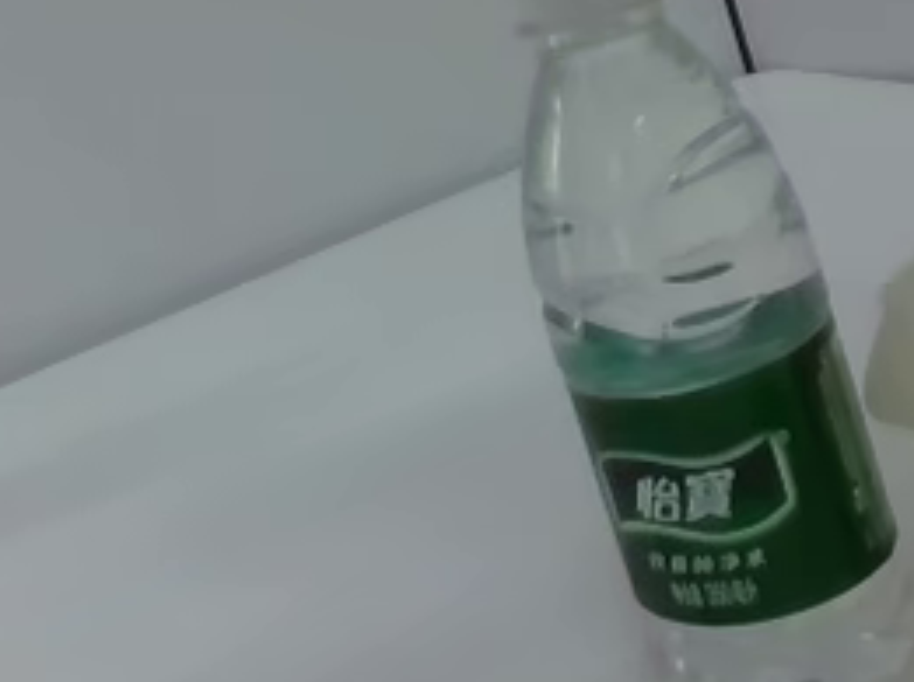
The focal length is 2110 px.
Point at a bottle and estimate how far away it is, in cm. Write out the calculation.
Pixel: (677, 271)
Edges: (562, 363), (822, 281)
Size in pixels = √((822 - 562)² + (363 - 281)²) = 273 px
Physical size ≈ 5.7 cm
Depth = focal length · physical size / size in pixels = 2110 · 5.7 / 273 = 44.1 cm
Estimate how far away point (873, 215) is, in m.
0.76
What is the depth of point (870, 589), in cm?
45.1
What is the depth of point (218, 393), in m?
0.80
